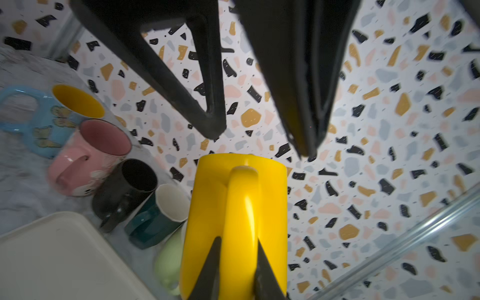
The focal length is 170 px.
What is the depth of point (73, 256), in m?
0.26
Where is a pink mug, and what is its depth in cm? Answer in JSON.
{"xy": [77, 159], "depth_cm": 25.2}
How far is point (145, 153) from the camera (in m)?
0.56
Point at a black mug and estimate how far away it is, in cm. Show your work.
Position in the image: (120, 185)
Opposite edges: (106, 179), (135, 208)
Size in the image = √((135 − 106)² + (208 − 179)²) = 41 px
True size ≈ 7.5 cm
Depth = focal length × true size / size in the image = 170 × 7.5 / 41 = 31.1 cm
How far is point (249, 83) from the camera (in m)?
0.54
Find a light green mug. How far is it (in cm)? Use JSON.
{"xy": [167, 265], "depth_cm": 31.3}
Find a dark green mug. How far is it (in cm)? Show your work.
Position in the image: (162, 214)
Opposite edges: (143, 204), (173, 231)
Size in the image = √((173 − 143)² + (231 − 204)²) = 40 px
True size ≈ 7.3 cm
Depth = focal length × true size / size in the image = 170 × 7.3 / 40 = 31.0 cm
